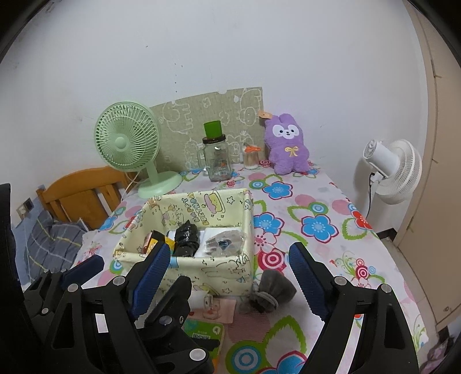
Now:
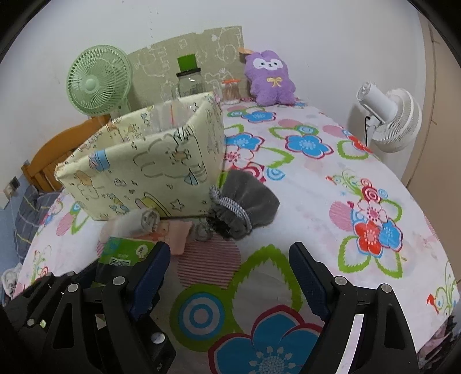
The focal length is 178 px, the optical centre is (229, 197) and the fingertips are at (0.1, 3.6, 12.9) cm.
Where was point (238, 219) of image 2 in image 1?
[271, 305]
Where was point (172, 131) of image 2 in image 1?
[234, 258]
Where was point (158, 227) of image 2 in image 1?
[213, 305]
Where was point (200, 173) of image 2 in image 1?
[248, 277]
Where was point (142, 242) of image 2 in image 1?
[215, 324]
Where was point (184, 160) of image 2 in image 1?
[240, 272]
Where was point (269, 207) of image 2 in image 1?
[290, 295]
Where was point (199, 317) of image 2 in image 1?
[245, 360]
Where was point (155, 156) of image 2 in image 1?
[219, 269]
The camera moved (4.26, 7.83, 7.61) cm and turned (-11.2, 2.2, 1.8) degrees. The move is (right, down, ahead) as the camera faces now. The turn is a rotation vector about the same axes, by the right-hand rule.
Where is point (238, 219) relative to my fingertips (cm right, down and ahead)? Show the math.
Same point in image 1: (271, 305)
Lens distortion: too large to triangulate
Depth ≈ 13.8 cm
Right of the camera = (x − centre x) × depth ÷ focal length = (238 − 229) × 13.8 ÷ 178 = 0.7 cm
Down from the camera = (y − centre y) × depth ÷ focal length = (219 − 197) × 13.8 ÷ 178 = 1.7 cm
From the fingertips = (right, down, depth) − fingertips = (0.7, 1.7, 13.8) − (0.1, 3.6, 12.9) = (0.6, -1.9, 0.9) cm
Is that point where the fingertips would close? maybe
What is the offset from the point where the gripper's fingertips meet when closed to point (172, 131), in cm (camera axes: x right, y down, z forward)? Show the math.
Same point in image 1: (234, 258)
Lens distortion: too large to triangulate
Depth ≈ 12.1 cm
Right of the camera ≈ -4.2 cm
Down from the camera ≈ -4.9 cm
From the fingertips = (right, down, depth) − fingertips = (-4.2, -4.9, 12.1) − (0.1, 3.6, 12.9) = (-4.3, -8.5, -0.8) cm
Is that point where the fingertips would close? no
